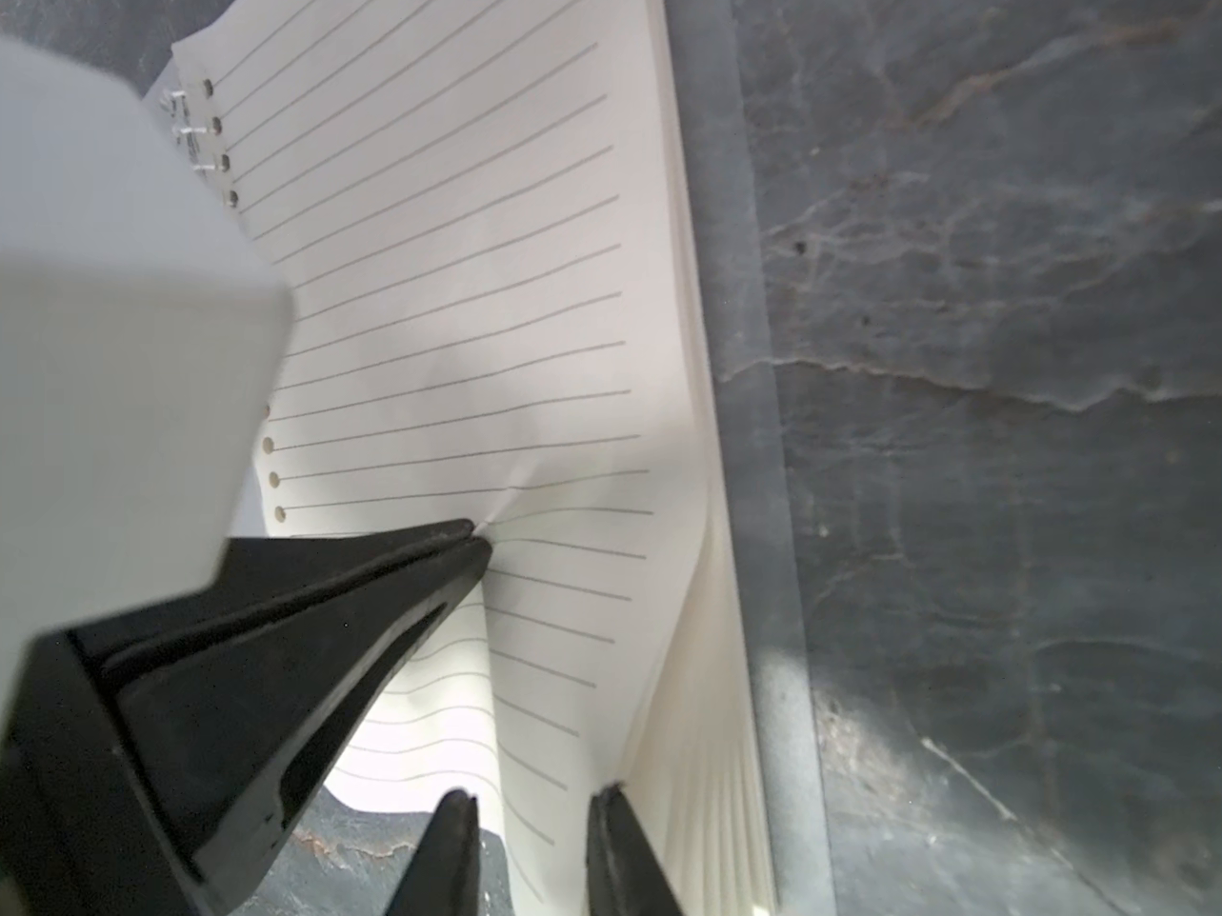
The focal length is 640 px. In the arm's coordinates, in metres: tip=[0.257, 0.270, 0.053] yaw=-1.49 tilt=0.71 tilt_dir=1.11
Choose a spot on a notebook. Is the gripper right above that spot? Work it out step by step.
Notebook: pixel (427, 114)
Going straight down, the gripper lands at: (650, 710)
Error right in the image ≈ -0.055 m
Error up in the image ≈ 0.114 m
Image right, in the arm's axes = (cos(yaw), sin(yaw)) = (cos(-1.49), sin(-1.49)) = (0.081, -0.997)
Image up, in the arm's axes = (-sin(yaw), cos(yaw)) = (0.997, 0.081)
Move = error right · image right + error up · image up = -0.055 · (0.081, -0.997) + 0.114 · (0.997, 0.081) = (0.109, 0.064) m
Target = tip + move = (0.257, 0.270) + (0.109, 0.064) = (0.366, 0.334) m
Distance to move = √(0.109² + 0.064²) = 0.126 m
Lined up (within 0.02 m)? 0.126 ≥ 0.02, so no
